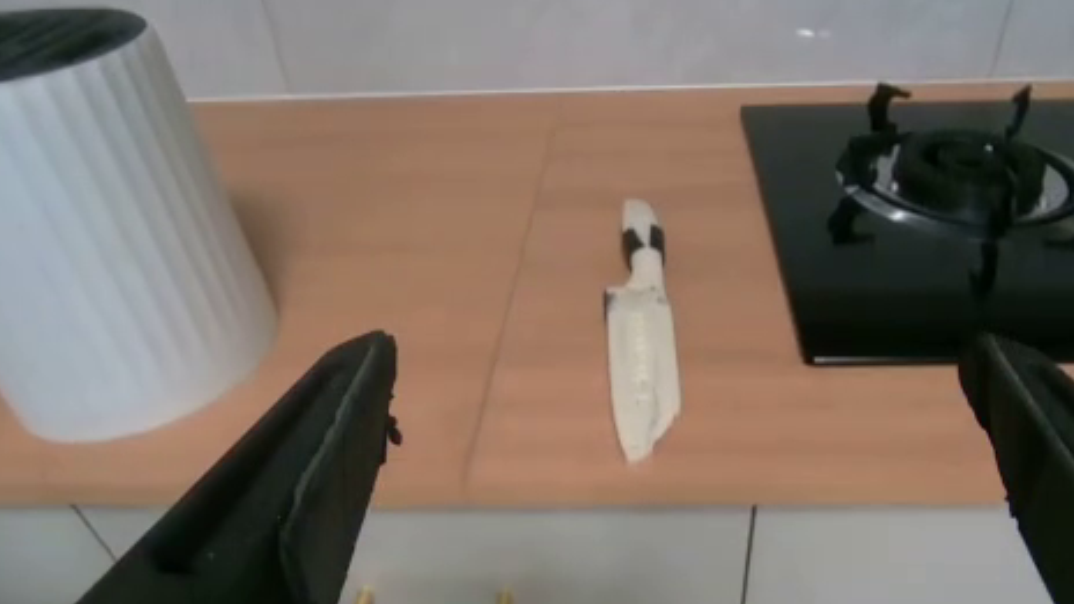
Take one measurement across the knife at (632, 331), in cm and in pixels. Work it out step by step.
True span: about 4.2 cm
Edges: (607, 333), (672, 328)
Span in pixels = sqrt((672 - 607)^2 + (333 - 328)^2) = 65 px
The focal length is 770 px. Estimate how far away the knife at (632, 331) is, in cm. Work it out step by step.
Distance = focal length * true span / span in pixels = 770 * 4.2 / 65 = 49.8 cm
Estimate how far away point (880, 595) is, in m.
0.519
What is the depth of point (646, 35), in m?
0.835
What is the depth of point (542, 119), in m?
0.805
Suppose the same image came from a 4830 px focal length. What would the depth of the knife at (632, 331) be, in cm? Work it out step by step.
Distance = focal length * true span / span in pixels = 4830 * 4.2 / 65 = 312.1 cm
